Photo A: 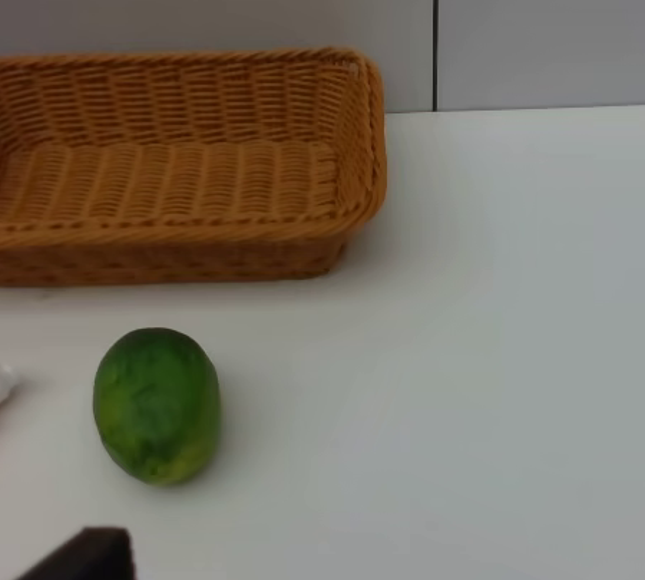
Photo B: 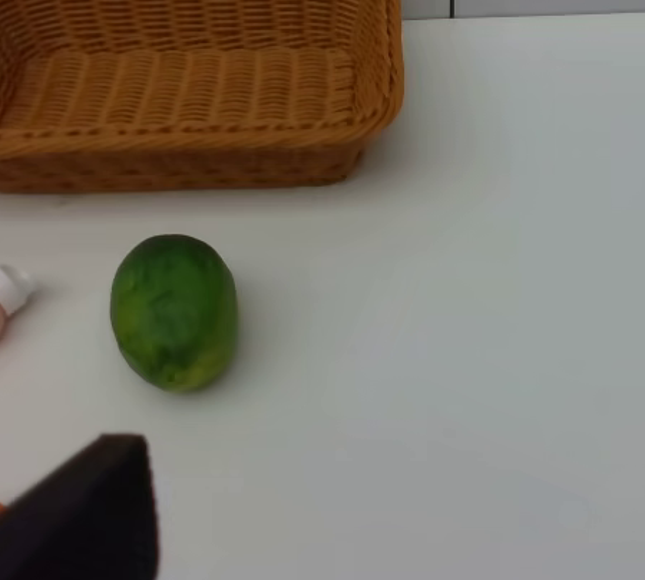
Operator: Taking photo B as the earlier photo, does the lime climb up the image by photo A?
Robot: no
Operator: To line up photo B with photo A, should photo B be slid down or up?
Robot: down
